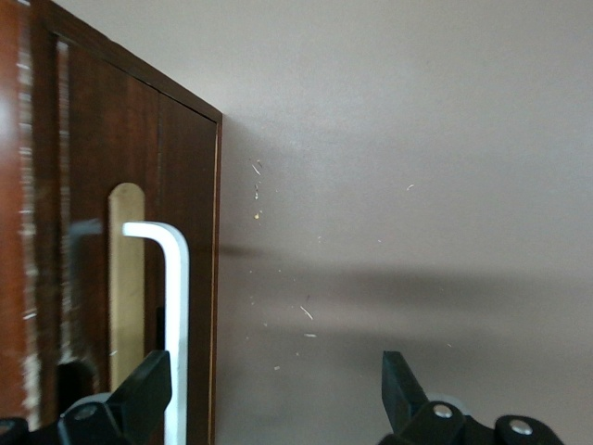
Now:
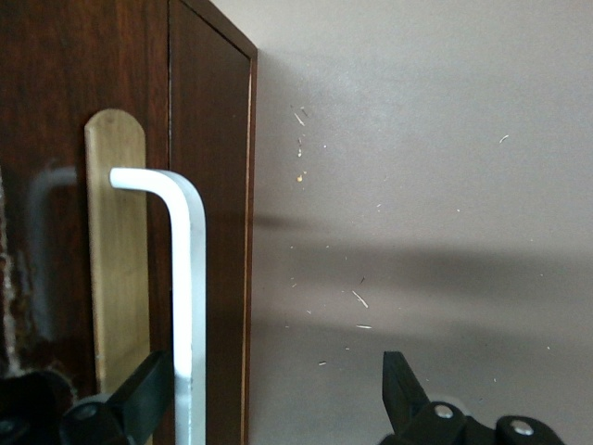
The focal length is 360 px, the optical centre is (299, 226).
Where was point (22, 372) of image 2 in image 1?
[69, 360]
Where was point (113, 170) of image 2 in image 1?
[125, 224]
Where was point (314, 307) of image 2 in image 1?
[270, 320]
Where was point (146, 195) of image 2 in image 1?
[144, 239]
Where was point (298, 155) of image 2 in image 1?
[255, 197]
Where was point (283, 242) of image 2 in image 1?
[244, 267]
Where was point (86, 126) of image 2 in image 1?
[110, 196]
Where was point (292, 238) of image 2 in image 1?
[251, 264]
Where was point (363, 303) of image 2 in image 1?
[309, 316]
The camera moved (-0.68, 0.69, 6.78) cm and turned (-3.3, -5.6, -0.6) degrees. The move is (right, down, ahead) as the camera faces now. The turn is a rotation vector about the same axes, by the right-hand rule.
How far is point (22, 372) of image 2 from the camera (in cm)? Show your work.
In image 1: (69, 360)
Lens distortion: small
Without the rotation = (69, 360) rotated by (3.3, 5.6, 0.6) degrees = (118, 328)
Shift in x = 118 - 22 = 96 px
Pixels from centre = 118 - 299 = -181 px
Depth = (focal length · move right - pixels from centre · move ahead) / shift = (360 · (-0.68) - (-181) · 6.78) / 96 = (-244.8 - (-1227.18)) / 96 = 982.38 / 96 = 10.2 cm
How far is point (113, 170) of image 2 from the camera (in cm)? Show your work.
In image 1: (125, 224)
Lens distortion: small
Without the rotation = (125, 224) rotated by (3.3, 5.6, 0.6) degrees = (166, 202)
Shift in x = 166 - 113 = 53 px
Pixels from centre = 166 - 299 = -133 px
Depth = (focal length · move right - pixels from centre · move ahead) / shift = (360 · (-0.68) - (-133) · 6.78) / 53 = (-244.8 - (-901.74)) / 53 = 656.94 / 53 = 12.4 cm
